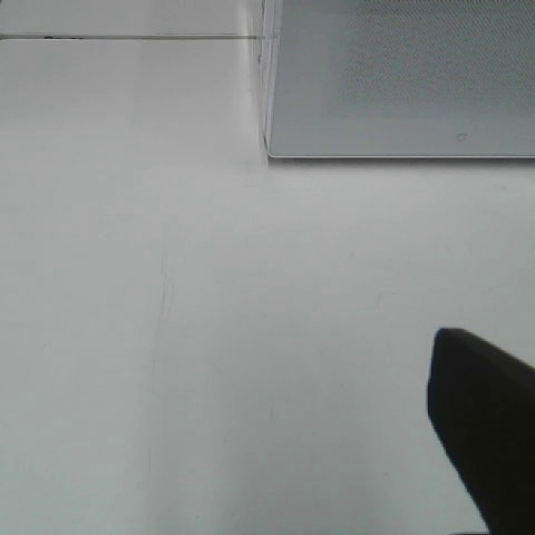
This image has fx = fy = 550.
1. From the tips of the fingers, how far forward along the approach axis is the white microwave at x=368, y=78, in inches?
15.4 inches
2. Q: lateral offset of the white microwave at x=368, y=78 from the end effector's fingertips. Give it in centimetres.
Right by 14.0 centimetres
